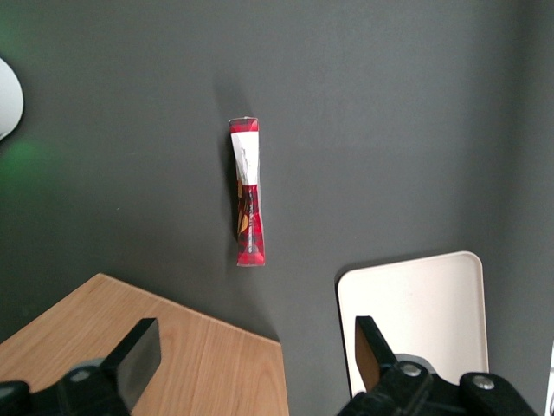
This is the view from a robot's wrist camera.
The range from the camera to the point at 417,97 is 56 centimeters.
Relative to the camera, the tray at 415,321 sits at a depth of 62 centimeters.
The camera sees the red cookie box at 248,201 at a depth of 47 centimeters.
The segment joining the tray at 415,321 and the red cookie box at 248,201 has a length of 40 centimeters.
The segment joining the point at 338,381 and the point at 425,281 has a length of 25 centimeters.
